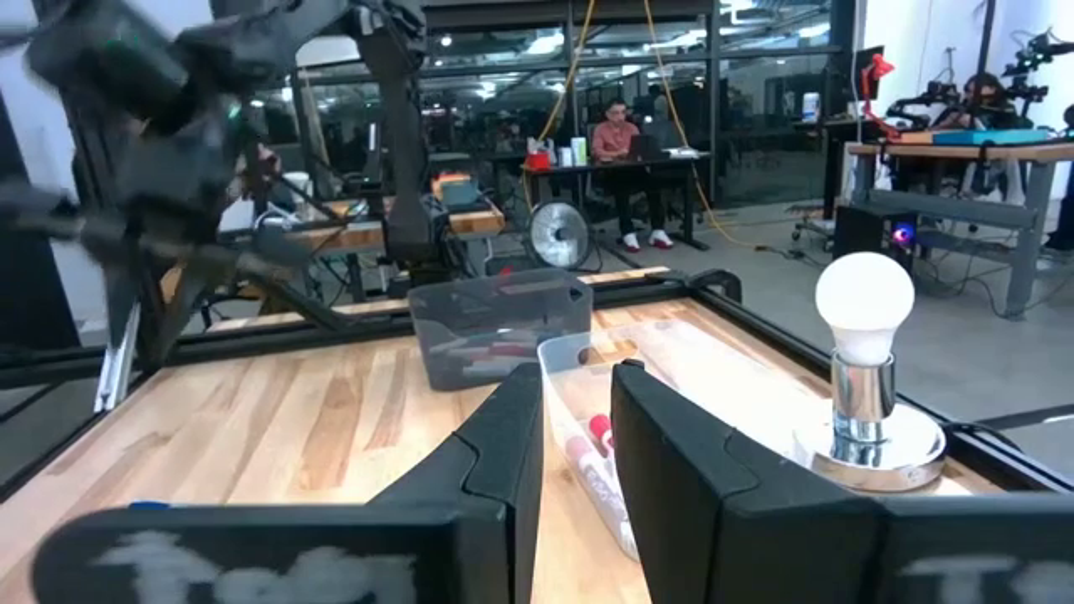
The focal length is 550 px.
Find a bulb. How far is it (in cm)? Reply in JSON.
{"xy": [863, 286], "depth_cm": 35.8}
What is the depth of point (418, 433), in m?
0.493
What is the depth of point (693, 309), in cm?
75.0
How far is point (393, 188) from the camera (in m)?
0.678
